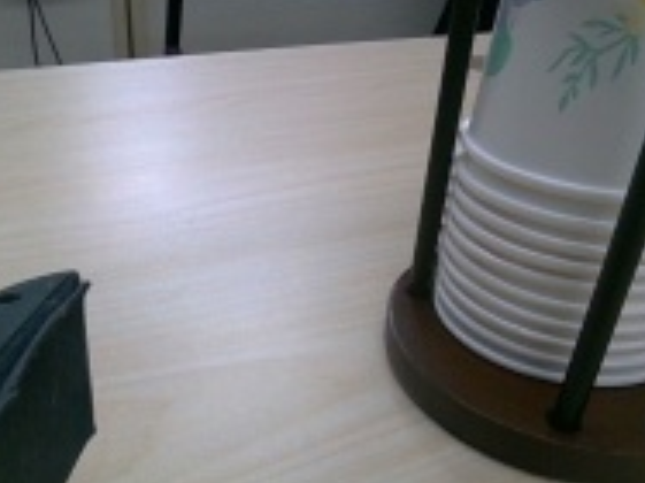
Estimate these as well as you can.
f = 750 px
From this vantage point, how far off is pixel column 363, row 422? 7.8 in
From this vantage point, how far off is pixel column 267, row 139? 15.0 in
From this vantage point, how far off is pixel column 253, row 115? 16.2 in
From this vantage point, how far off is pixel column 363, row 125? 16.0 in
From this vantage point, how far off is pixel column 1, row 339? 2.9 in
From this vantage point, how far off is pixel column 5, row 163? 13.3 in
